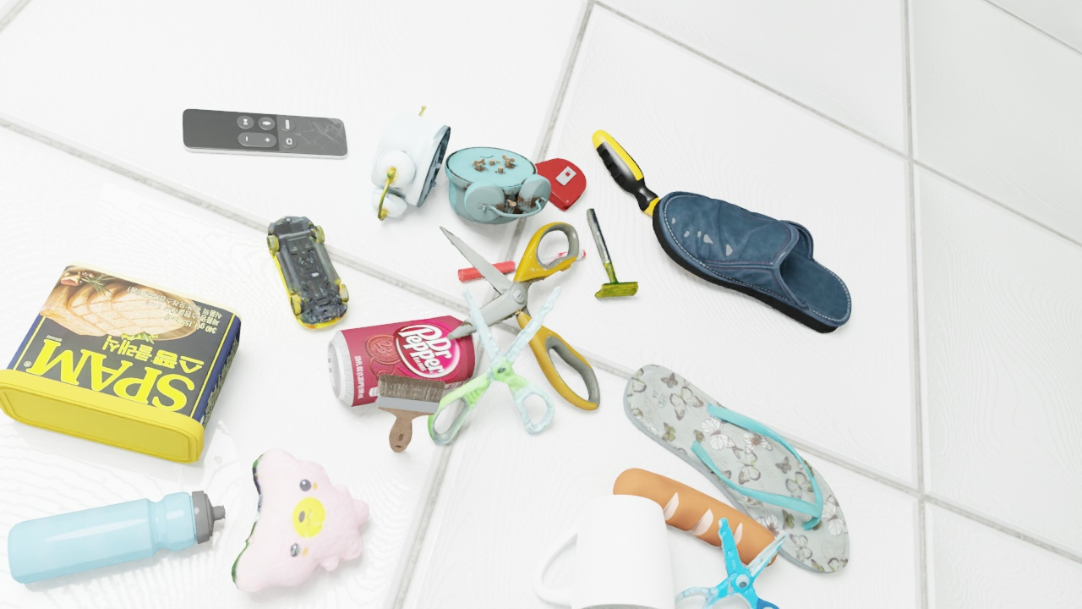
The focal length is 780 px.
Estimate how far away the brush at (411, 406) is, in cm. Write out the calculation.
Opposite edges: (399, 375), (399, 452)
Physical span across the view: about 5.8 cm
Span in the image = 452 - 375 = 77 px
Distance = focal length * physical span / span in the image = 780 * 5.8 / 77 = 58.8 cm
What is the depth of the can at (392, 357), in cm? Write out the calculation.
Opposite edges: (329, 371), (474, 351)
Physical span across the view: about 12.3 cm
Span in the image = sqrt((474 - 329)^2 + (371 - 351)^2) = 146 px
Distance = focal length * physical span / span in the image = 780 * 12.3 / 146 = 65.7 cm
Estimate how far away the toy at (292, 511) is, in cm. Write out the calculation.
Opposite edges: (280, 449), (280, 587)
Physical span across the view: about 10.2 cm
Span in the image = 587 - 449 = 138 px
Distance = focal length * physical span / span in the image = 780 * 10.2 / 138 = 57.7 cm
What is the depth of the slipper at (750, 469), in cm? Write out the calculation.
Opposite edges: (636, 372), (849, 559)
Physical span across the view: about 27.0 cm
Span in the image = sqrt((849 - 636)^2 + (559 - 372)^2) = 283 px
Distance = focal length * physical span / span in the image = 780 * 27.0 / 283 = 74.4 cm
